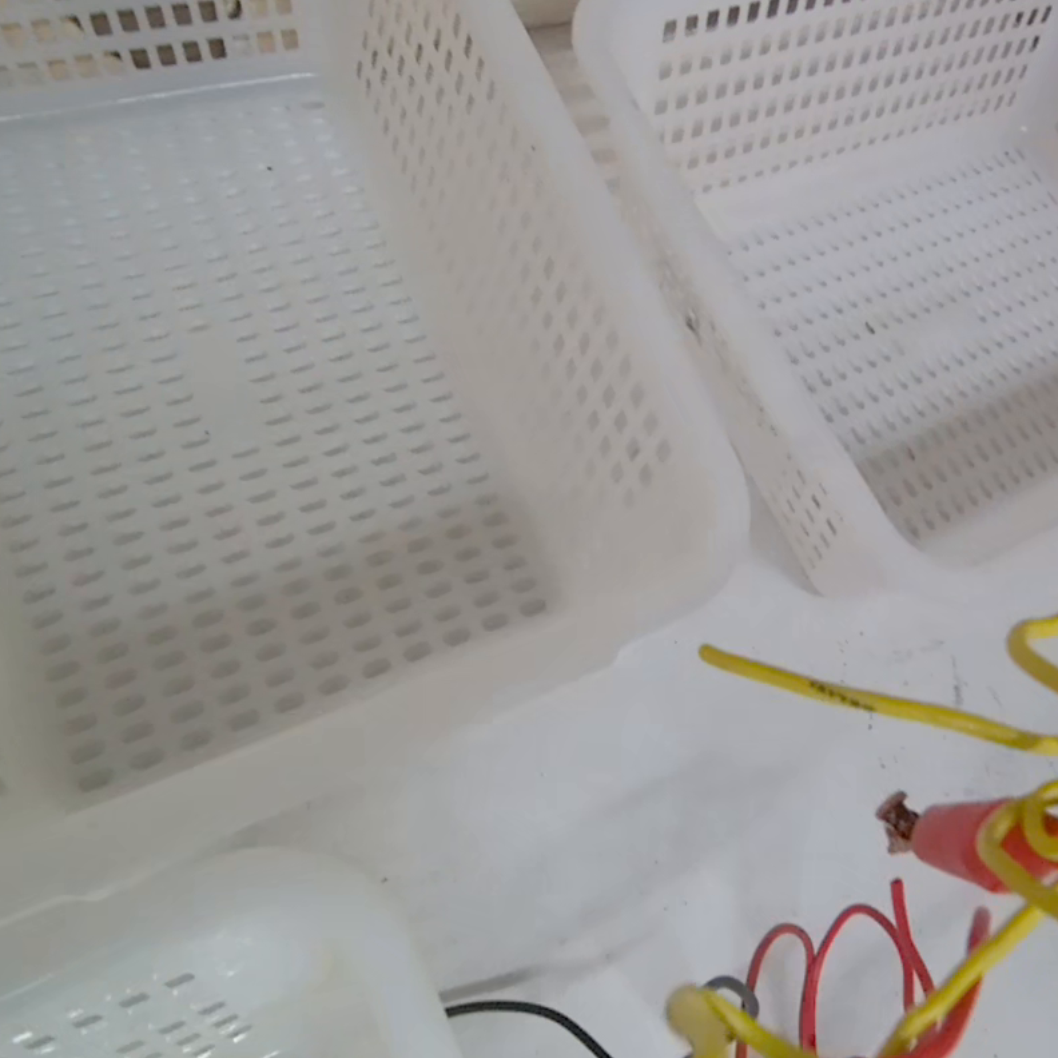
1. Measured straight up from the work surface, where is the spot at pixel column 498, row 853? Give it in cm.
0.0 centimeters.
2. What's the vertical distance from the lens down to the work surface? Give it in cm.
33.4 centimeters.
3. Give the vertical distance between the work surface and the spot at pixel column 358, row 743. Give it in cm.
10.2 centimeters.
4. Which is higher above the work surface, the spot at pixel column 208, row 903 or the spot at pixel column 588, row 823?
The spot at pixel column 208, row 903.
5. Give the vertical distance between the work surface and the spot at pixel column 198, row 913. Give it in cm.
10.3 centimeters.
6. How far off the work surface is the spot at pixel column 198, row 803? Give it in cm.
10.1 centimeters.
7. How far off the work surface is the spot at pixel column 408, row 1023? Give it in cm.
10.4 centimeters.
